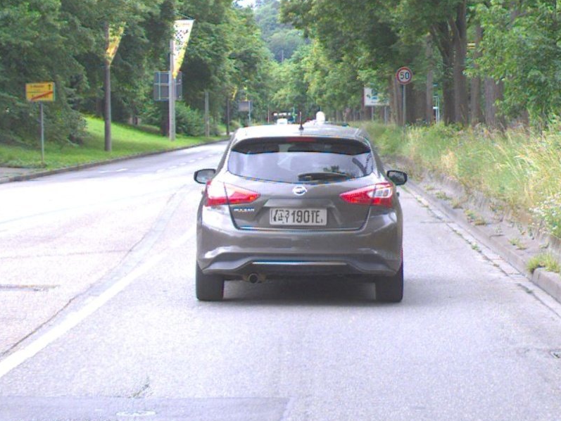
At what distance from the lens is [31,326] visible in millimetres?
18077

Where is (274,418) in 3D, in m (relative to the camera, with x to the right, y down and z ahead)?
(-0.03, 1.07, 12.49)

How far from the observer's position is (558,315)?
19.3 metres

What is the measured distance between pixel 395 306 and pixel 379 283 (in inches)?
10.2

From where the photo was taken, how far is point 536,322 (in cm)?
1877

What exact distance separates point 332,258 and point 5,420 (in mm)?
7313

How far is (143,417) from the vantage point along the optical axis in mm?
12501

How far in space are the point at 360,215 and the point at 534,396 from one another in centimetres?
600

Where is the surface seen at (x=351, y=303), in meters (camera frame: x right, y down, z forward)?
(0.61, 0.79, 20.70)

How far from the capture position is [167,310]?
19839mm

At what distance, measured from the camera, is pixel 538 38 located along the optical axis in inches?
1873

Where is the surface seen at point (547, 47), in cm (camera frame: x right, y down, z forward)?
(534, -323, 4802)

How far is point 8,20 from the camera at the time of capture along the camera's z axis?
77274mm

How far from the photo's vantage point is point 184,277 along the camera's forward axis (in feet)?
77.8

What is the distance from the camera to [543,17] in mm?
55891

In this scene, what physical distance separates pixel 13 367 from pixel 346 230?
495cm
